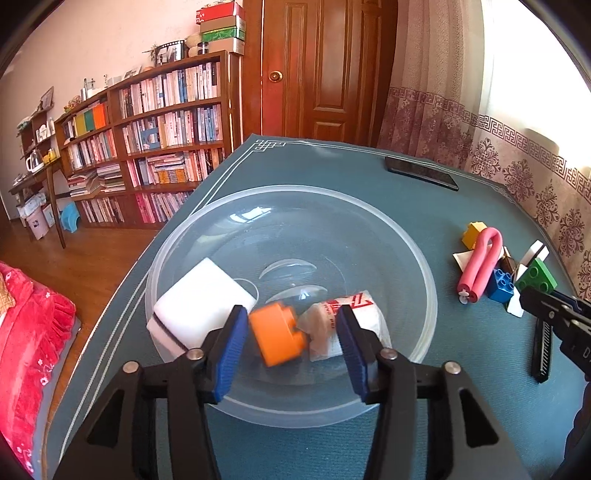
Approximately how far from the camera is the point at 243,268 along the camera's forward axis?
0.195 meters

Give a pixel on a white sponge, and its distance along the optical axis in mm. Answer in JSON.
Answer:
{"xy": [198, 306], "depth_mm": 111}

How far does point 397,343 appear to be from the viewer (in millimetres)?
134

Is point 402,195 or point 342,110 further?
point 342,110

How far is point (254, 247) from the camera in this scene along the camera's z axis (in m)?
0.207

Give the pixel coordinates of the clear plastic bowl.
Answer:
(414,239)

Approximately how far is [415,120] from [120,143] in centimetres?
163.2

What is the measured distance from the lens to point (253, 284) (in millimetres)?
186

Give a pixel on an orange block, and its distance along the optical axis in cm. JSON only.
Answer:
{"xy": [277, 332], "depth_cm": 11.5}

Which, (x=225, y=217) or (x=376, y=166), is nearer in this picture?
(x=225, y=217)

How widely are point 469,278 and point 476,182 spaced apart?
448 mm

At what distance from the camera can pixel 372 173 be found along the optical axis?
0.377 meters

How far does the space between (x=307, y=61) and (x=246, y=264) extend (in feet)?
4.063

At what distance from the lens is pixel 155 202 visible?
1336 millimetres

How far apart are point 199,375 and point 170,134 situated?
4.580ft

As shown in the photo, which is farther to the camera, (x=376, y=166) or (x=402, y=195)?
(x=376, y=166)

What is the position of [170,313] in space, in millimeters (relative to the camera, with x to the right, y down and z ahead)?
(-61, 31, 100)

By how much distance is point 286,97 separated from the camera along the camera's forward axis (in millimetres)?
1032

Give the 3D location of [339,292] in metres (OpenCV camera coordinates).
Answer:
(0.039, 0.033, 0.181)

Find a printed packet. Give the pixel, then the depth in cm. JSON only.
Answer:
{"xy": [369, 315], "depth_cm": 12.6}

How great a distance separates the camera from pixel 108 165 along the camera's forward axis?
111.8cm
